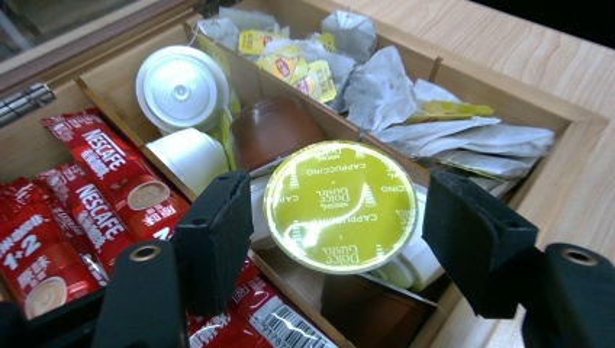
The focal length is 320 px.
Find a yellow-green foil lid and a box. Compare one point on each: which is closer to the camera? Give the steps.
Yellow-green foil lid: at (340, 202), depth ≈ 10.8 cm
Box: at (99, 83), depth ≈ 17.5 cm
Depths: 10.8 < 17.5
Closer to the camera: yellow-green foil lid
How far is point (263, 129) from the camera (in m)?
0.141
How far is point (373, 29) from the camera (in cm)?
18.4
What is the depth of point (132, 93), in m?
0.187
